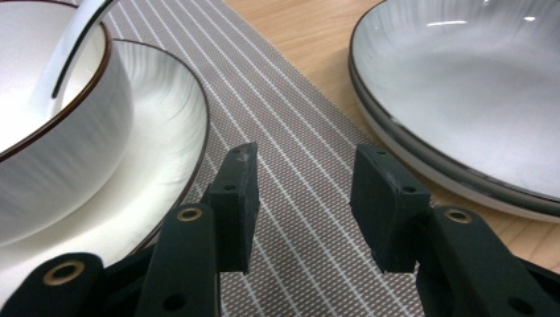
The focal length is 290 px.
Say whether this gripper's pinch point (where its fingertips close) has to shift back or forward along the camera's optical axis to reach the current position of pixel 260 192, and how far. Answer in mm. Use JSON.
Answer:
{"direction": "forward", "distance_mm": 39}

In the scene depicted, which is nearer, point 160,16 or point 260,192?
point 260,192

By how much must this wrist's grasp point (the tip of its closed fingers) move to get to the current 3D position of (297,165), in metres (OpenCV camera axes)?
(0.000, -0.004, 0.049)

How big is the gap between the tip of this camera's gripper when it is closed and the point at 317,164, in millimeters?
51

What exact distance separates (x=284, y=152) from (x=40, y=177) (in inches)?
4.39

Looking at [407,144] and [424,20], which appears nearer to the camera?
[407,144]

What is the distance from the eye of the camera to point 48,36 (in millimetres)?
136

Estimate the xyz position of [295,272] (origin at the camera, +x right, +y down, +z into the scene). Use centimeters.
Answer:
(0.7, 5.1, 12.8)

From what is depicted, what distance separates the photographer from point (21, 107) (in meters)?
0.145

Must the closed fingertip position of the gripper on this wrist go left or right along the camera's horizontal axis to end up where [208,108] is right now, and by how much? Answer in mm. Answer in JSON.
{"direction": "left", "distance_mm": 46}

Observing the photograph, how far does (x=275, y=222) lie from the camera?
14.3 cm

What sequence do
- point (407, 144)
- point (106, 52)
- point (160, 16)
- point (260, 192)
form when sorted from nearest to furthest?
point (106, 52) → point (407, 144) → point (260, 192) → point (160, 16)

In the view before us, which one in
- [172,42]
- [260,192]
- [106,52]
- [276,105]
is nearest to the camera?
[106,52]

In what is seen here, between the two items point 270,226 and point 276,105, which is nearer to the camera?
point 270,226

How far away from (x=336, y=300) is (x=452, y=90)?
5.88 inches

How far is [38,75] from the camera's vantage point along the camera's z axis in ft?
0.473

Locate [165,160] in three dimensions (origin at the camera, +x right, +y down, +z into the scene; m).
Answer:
(-0.063, 0.001, 0.157)

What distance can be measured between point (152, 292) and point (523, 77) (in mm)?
248

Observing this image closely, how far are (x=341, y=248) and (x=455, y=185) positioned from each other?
0.185 ft

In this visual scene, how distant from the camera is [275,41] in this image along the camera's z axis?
0.786 ft

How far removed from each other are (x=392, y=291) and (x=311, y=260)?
0.121 ft

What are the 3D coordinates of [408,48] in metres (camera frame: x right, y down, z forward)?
(0.091, -0.079, 0.202)

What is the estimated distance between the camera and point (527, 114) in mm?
173

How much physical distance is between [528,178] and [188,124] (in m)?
0.179

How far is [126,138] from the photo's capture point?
0.125 meters

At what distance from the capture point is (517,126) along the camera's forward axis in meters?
0.166

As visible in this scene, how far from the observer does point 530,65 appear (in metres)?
0.197
